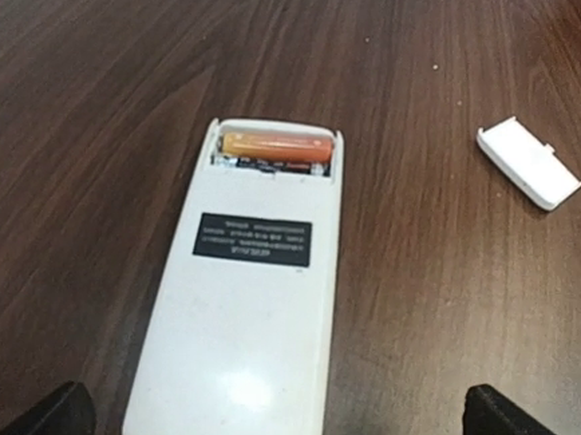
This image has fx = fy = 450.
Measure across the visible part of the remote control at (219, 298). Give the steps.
Actual span ≈ 5.3 cm
Edges: (157, 292), (334, 311)
Span in the image = √((334 - 157)² + (311 - 292)²) = 178 px
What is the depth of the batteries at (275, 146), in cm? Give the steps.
Actual span ≈ 4.3 cm
Edges: (221, 145), (331, 149)
Span in the image = √((331 - 221)² + (149 - 145)²) = 110 px
Depth = focal length · actual span / span in the image = 450 · 4.3 / 110 = 17.6 cm
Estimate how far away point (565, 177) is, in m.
0.18
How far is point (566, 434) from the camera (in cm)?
11.2
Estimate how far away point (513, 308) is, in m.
0.14
